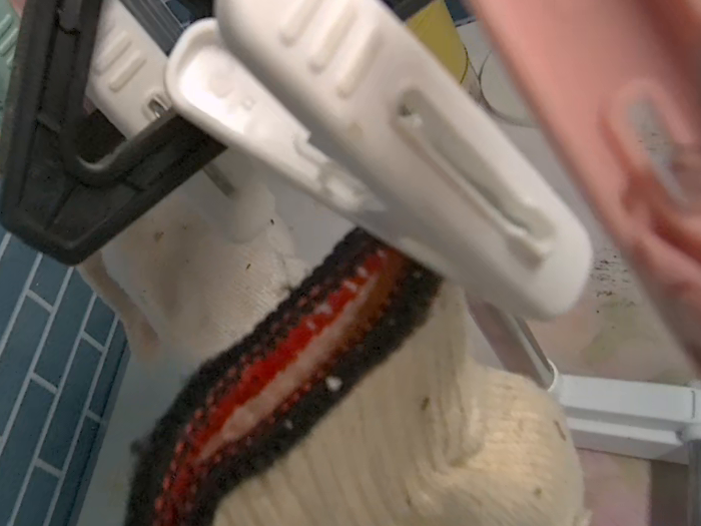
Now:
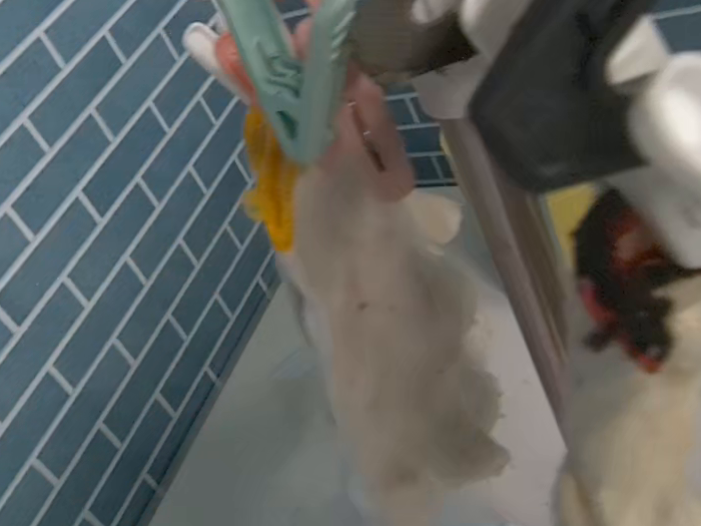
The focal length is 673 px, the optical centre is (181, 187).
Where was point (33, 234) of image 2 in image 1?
out of view
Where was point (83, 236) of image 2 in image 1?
out of view
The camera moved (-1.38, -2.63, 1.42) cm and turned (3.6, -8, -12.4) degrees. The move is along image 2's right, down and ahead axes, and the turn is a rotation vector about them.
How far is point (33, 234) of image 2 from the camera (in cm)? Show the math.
In image 1: out of view, so can't triangulate
Depth by eye ≈ 59.4 cm
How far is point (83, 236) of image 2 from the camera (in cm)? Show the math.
In image 1: out of view, so can't triangulate
Depth by eye ≈ 63.2 cm
